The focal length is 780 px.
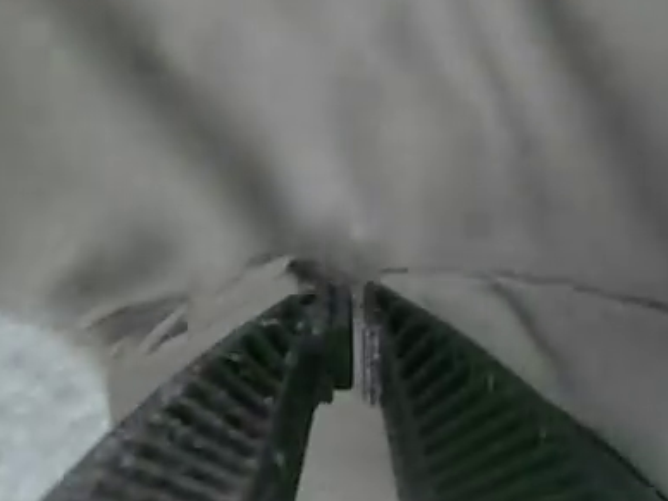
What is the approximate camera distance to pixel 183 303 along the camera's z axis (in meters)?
0.165

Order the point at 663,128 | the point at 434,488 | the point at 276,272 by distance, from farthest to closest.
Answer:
1. the point at 276,272
2. the point at 663,128
3. the point at 434,488

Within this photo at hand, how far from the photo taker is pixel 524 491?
0.088m

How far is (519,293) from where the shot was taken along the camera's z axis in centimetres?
15.6

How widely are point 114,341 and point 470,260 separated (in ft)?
0.250

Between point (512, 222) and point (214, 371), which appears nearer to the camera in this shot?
point (214, 371)

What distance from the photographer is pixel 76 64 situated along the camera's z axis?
15.1 centimetres

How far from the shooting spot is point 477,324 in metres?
0.159

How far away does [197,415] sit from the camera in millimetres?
101

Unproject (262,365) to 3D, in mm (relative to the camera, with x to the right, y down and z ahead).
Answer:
(-10, 16, 113)

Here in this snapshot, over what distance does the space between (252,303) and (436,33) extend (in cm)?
6.5

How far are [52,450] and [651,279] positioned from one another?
0.136 m

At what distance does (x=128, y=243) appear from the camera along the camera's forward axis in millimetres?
161

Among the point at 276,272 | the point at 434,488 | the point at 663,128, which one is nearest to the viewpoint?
the point at 434,488

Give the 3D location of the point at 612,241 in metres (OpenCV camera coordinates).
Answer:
(0.054, -0.002, 0.149)

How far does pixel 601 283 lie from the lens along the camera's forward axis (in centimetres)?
15.2

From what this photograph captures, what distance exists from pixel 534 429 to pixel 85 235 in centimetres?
10.2

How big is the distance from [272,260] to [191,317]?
0.021 m

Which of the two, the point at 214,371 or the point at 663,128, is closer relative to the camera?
the point at 214,371

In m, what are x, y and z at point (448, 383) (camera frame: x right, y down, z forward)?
(0.016, 0.018, 0.109)

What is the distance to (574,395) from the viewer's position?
0.530 feet
